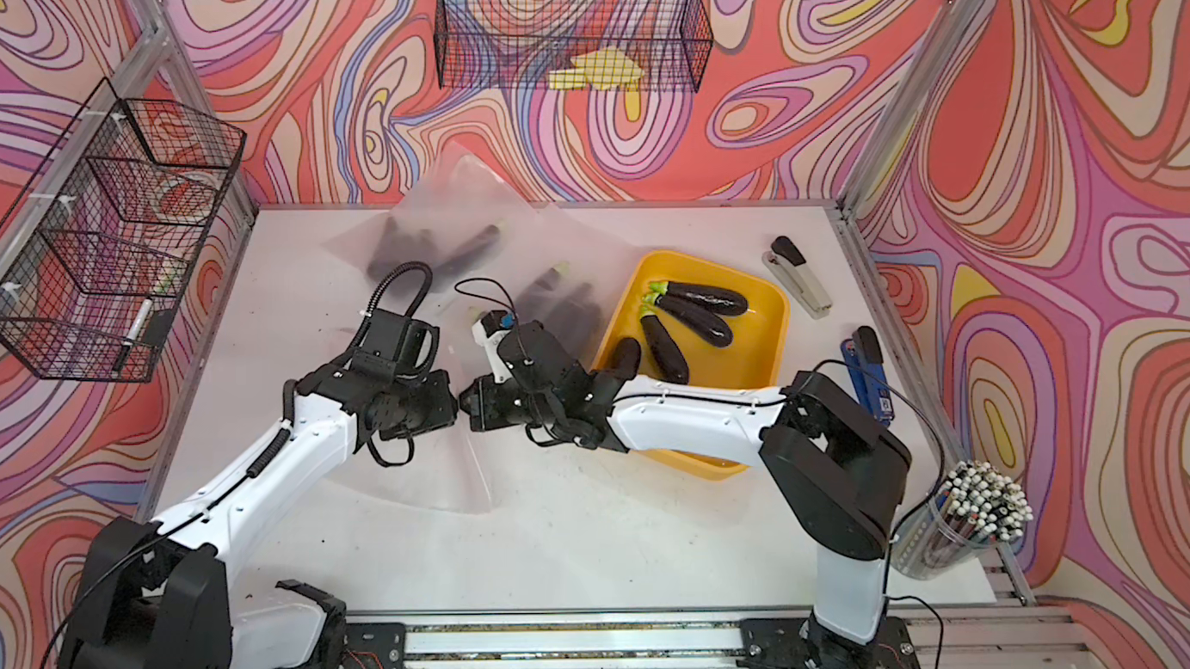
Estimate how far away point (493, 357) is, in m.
1.018
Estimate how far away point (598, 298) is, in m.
1.071
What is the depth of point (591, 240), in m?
1.180
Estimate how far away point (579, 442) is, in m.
0.673
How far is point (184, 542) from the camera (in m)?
0.431
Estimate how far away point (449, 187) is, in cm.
119.6
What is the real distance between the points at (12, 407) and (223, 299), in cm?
46.1
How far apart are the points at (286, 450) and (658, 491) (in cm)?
55.2
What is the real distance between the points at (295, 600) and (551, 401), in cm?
32.7
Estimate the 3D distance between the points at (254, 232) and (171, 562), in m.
0.860
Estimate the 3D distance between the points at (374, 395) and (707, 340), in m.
0.602
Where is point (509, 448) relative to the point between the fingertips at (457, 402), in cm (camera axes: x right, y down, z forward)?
7.1, 8.0, 5.8
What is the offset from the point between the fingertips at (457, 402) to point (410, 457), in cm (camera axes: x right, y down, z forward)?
-4.0, 3.4, -14.2
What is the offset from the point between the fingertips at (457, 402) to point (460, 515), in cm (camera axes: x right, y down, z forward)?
0.5, 15.3, -0.5
